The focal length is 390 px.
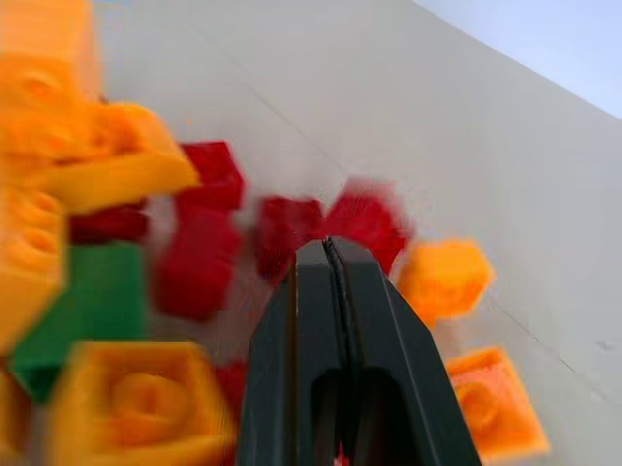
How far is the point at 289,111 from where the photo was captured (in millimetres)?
251

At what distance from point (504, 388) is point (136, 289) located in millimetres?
115

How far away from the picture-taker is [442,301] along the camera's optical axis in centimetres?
15.0

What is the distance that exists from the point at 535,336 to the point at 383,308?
0.457ft

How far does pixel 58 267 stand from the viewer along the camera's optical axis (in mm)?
99

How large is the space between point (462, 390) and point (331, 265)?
6.6cm

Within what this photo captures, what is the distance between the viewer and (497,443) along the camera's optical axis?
0.337 feet

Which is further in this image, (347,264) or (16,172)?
(16,172)

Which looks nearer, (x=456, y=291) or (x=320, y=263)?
(x=320, y=263)

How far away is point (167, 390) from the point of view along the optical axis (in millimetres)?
91

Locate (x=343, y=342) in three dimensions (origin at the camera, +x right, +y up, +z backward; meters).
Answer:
(0.006, -0.018, -0.061)

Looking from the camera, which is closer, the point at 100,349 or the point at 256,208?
the point at 100,349

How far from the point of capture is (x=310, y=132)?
0.786ft

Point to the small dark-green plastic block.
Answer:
(84,302)

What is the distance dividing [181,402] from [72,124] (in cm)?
8.1

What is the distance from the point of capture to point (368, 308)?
6.5 cm

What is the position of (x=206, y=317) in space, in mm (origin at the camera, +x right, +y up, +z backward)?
(-37, -31, -141)

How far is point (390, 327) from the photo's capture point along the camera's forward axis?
2.46 inches
